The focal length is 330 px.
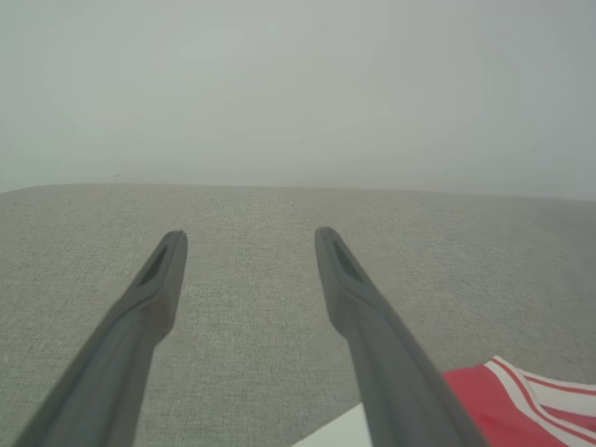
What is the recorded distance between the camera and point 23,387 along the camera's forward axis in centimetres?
17.4

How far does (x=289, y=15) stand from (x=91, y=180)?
44.3 centimetres

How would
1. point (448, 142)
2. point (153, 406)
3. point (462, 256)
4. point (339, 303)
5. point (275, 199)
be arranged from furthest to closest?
1. point (448, 142)
2. point (275, 199)
3. point (462, 256)
4. point (153, 406)
5. point (339, 303)

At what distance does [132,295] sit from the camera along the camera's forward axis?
7.4cm

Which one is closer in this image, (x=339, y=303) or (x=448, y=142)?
(x=339, y=303)

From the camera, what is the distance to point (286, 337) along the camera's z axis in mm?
222

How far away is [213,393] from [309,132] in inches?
17.54

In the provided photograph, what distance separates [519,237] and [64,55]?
0.65 metres

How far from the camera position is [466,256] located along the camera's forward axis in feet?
1.04

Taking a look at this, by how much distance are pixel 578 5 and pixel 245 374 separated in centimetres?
66.9

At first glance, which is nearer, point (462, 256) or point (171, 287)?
point (171, 287)

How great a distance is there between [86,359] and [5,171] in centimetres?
70.1

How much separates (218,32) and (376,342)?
1.660 ft

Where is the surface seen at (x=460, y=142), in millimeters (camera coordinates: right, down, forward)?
(280, -141, 583)

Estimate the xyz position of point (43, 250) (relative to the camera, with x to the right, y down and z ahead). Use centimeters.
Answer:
(-23.3, 2.6, 27.3)

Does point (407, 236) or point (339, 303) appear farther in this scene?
point (407, 236)

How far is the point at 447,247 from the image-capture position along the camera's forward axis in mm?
326

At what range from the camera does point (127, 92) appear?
0.48 metres

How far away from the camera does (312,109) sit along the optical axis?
52.6cm

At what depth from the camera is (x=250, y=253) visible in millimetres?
291

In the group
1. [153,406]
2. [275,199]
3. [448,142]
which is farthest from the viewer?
[448,142]

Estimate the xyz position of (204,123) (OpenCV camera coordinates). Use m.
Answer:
(-0.155, -0.166, 0.522)

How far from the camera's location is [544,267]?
0.31 meters
